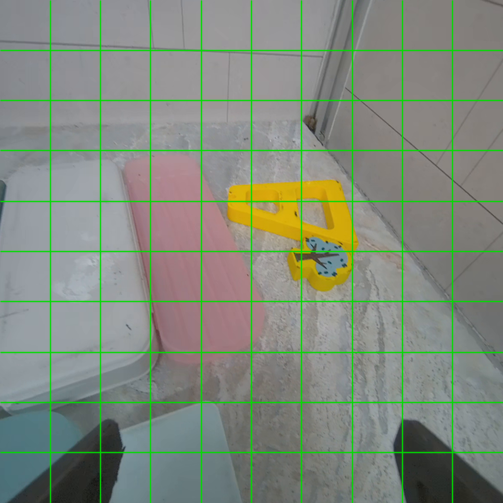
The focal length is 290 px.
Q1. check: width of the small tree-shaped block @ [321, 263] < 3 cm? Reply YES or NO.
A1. NO

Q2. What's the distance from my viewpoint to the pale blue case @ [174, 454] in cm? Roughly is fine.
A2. I'd say 15 cm.

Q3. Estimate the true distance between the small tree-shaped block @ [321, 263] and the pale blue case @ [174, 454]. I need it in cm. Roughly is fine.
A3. They're about 17 cm apart.

